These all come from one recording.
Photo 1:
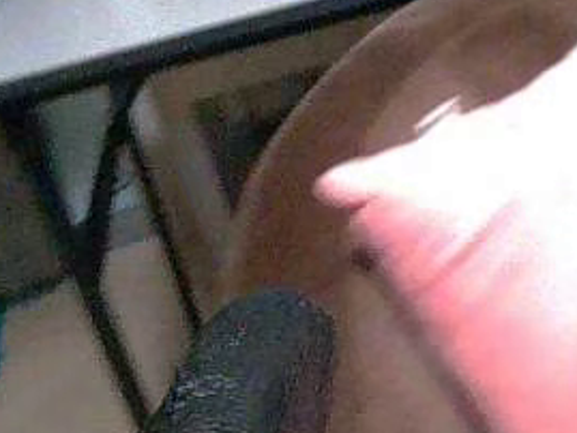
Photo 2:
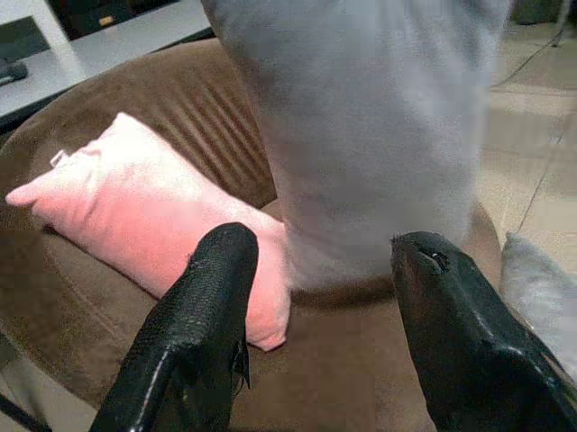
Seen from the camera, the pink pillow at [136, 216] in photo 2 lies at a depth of 47 centimetres.
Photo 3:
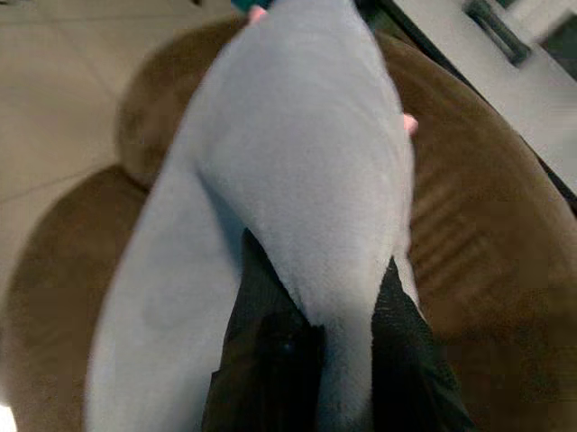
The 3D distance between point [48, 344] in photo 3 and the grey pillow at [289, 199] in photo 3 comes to 52 centimetres.
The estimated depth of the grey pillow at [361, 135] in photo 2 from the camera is 32 centimetres.
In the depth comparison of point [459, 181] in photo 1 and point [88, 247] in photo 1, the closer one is point [459, 181] in photo 1.
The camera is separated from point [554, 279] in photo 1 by 45 centimetres.
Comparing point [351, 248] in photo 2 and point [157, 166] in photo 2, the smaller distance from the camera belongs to point [351, 248] in photo 2.
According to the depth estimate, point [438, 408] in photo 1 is 48 centimetres from the camera.
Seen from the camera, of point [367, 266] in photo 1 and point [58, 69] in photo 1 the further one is point [58, 69] in photo 1.
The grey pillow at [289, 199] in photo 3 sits 7 centimetres from the camera.
